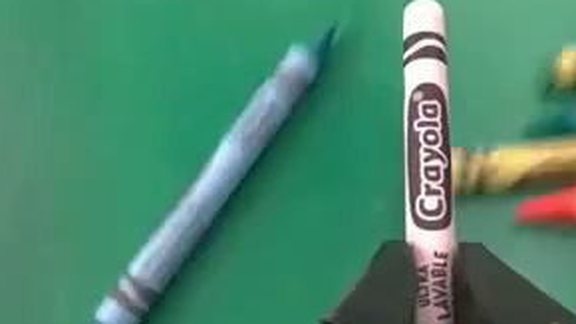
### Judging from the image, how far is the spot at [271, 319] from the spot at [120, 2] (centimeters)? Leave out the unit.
10.1

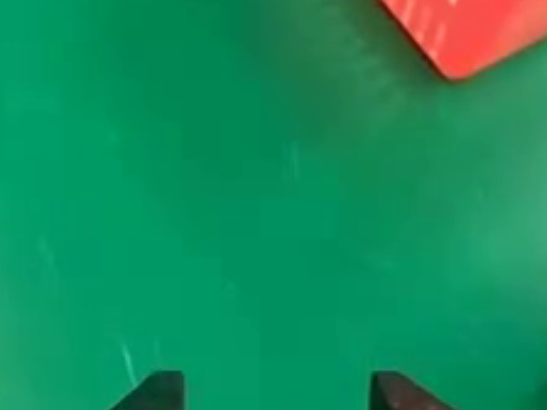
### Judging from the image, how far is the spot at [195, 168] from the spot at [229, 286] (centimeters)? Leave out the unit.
3.6

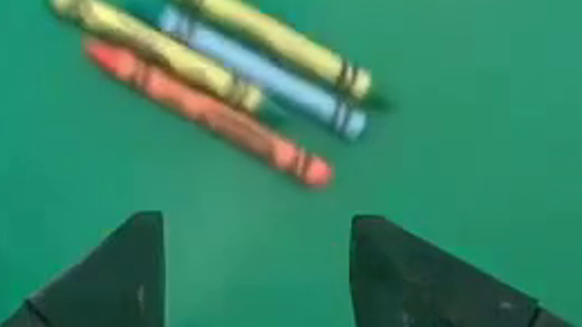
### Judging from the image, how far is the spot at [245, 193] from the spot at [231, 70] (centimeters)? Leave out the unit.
4.2

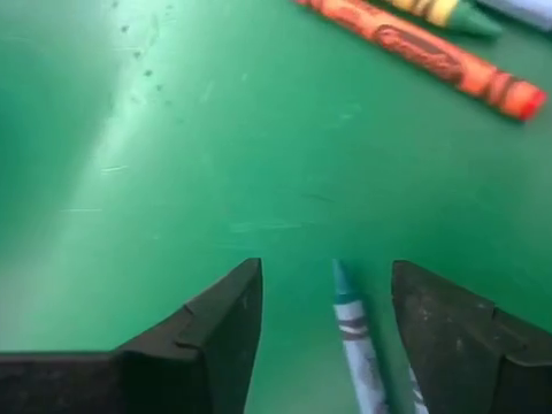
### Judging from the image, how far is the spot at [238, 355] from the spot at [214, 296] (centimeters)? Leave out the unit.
1.3

